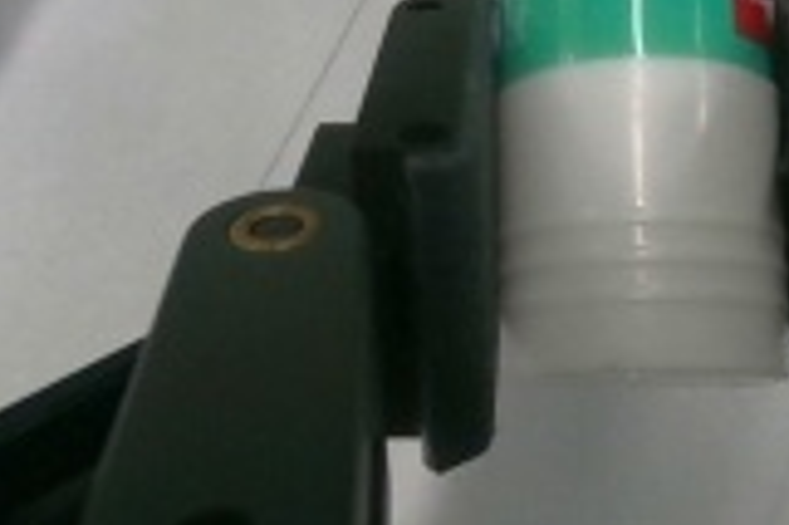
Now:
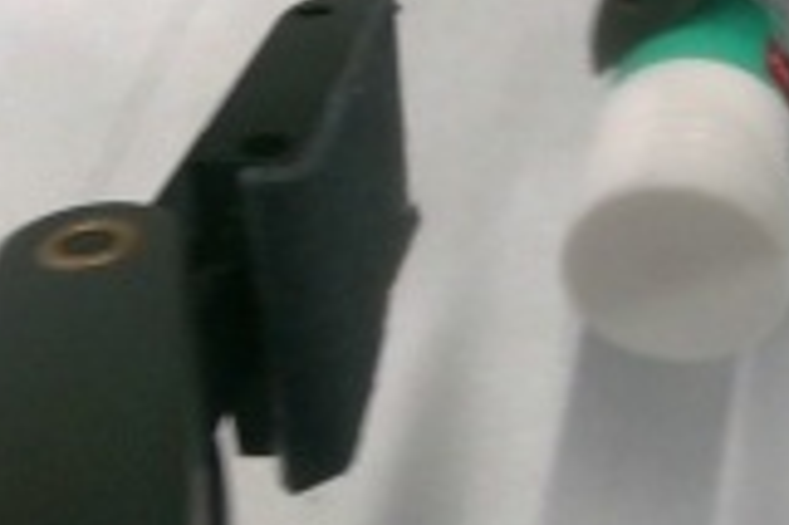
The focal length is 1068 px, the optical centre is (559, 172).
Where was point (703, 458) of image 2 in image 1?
out of view
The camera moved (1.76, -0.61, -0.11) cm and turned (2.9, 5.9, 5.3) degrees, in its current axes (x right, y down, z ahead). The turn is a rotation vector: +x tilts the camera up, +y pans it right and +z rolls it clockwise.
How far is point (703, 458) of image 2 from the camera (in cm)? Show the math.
Same point in image 1: out of view, so can't triangulate
Estimated depth ≈ 17.3 cm
